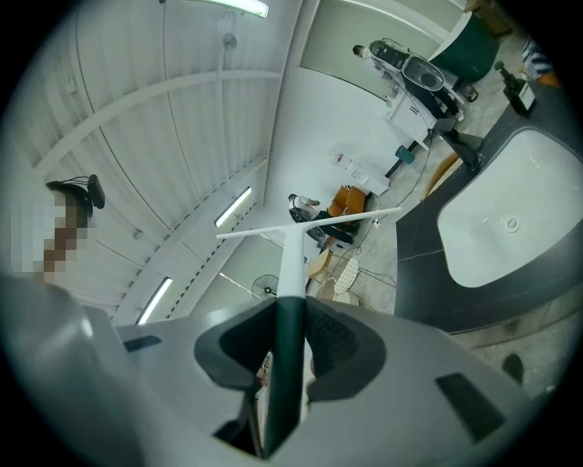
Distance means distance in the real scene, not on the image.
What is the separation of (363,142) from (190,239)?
147.82 inches

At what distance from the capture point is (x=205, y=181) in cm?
198.2

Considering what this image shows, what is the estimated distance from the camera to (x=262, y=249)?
4191 mm

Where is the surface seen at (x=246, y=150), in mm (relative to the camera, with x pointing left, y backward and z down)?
(905, -2526, -1623)

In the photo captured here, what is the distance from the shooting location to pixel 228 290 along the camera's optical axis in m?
3.415

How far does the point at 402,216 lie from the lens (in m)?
1.491

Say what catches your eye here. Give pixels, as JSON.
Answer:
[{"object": "squeegee", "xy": [292, 265]}]

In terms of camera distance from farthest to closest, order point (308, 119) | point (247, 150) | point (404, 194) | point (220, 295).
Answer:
point (220, 295) > point (247, 150) > point (308, 119) > point (404, 194)

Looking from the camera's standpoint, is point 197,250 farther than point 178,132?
Yes

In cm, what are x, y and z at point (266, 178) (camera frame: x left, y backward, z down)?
(70.2, -384.0, -150.8)

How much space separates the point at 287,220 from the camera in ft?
15.465

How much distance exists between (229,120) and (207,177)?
95.7 centimetres

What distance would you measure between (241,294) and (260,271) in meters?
0.841

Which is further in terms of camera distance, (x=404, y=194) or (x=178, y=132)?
(x=404, y=194)

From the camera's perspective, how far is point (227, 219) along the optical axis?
3.380 meters

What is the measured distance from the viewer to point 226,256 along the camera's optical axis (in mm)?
3740

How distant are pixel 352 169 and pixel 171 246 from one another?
129.03 inches

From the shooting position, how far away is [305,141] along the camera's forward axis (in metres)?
2.612
